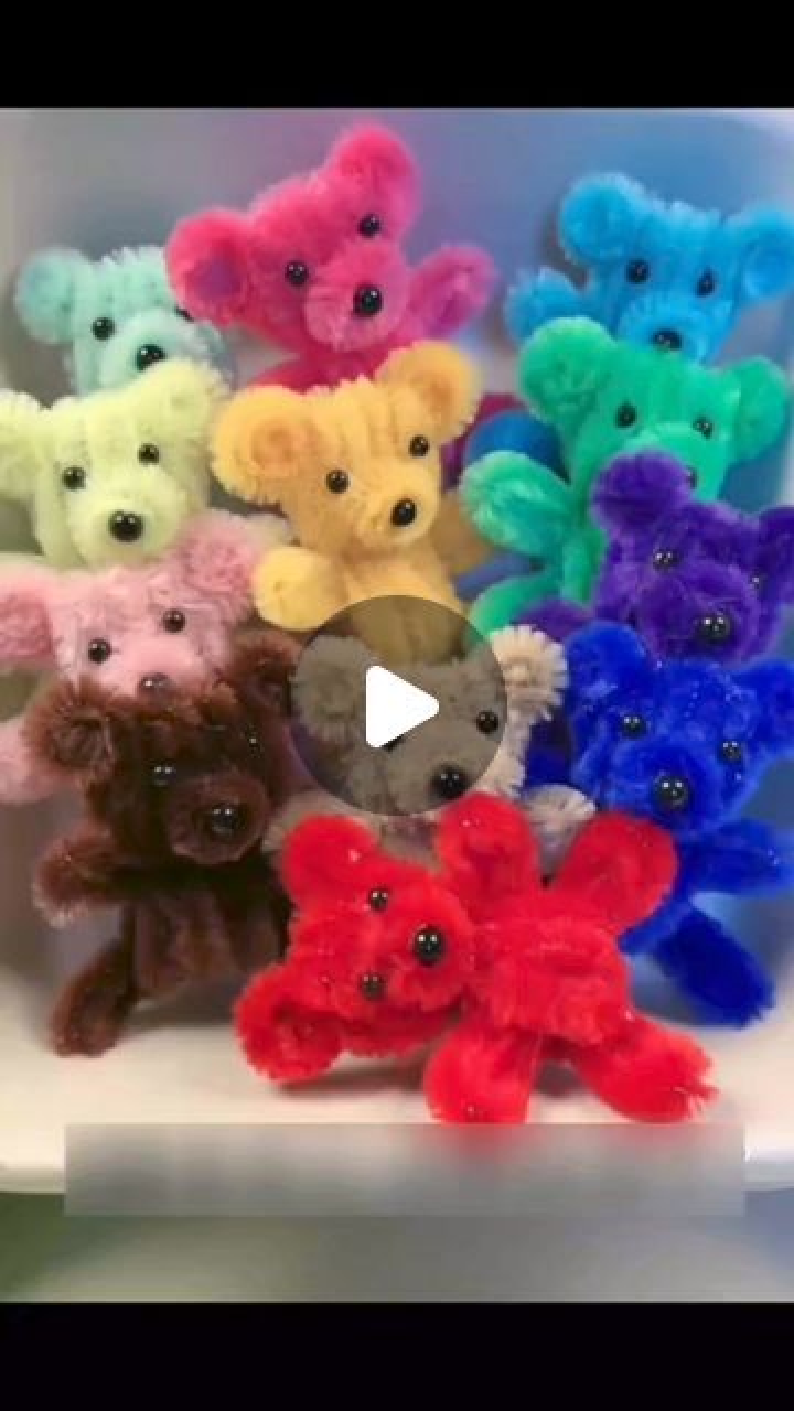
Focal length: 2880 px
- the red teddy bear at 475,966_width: 6.8 centimetres.
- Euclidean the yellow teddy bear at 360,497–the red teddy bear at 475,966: 10.9 centimetres.
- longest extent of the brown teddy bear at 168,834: 9.4 centimetres.
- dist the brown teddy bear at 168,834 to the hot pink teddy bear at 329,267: 13.1 centimetres.
